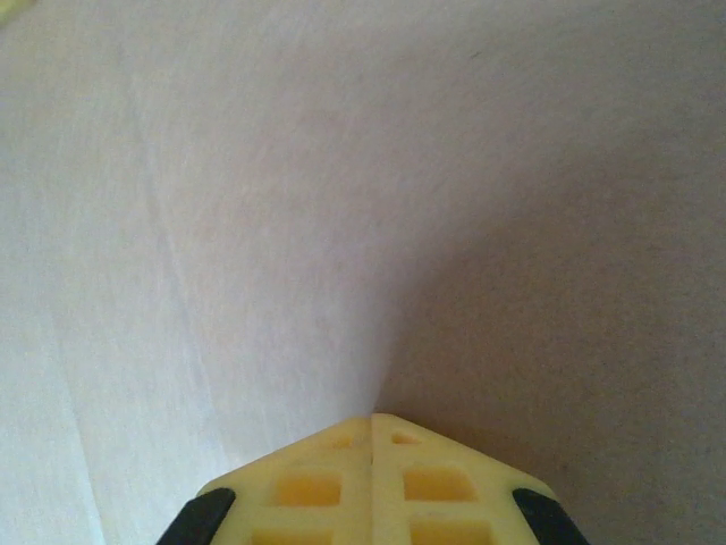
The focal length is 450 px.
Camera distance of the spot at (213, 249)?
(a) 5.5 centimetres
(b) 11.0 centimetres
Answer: (b) 11.0 centimetres
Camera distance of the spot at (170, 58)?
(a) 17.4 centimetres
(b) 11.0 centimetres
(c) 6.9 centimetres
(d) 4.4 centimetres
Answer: (b) 11.0 centimetres
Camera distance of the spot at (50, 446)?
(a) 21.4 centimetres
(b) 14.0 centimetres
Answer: (b) 14.0 centimetres
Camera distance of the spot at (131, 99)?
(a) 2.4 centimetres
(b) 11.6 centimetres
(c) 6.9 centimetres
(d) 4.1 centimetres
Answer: (b) 11.6 centimetres
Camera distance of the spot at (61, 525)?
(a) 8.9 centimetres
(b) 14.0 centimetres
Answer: (b) 14.0 centimetres
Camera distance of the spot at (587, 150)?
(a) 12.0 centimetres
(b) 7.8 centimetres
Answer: (b) 7.8 centimetres
